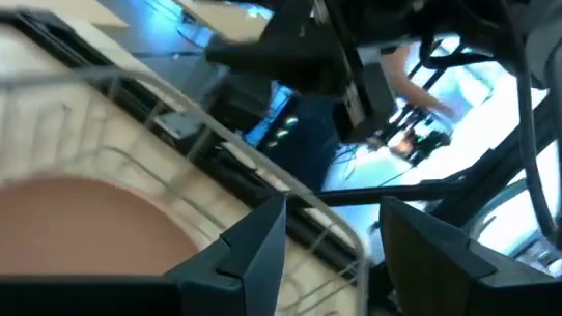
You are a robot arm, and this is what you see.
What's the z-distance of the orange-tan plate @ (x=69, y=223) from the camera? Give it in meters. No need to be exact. 0.18
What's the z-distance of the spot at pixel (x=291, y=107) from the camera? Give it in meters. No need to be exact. 2.43
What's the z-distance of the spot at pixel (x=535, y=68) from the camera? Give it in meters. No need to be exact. 0.19
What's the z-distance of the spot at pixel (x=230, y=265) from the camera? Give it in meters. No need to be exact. 0.06
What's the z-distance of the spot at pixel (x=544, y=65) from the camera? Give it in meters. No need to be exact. 0.19
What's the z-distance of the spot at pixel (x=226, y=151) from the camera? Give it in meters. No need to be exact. 0.58
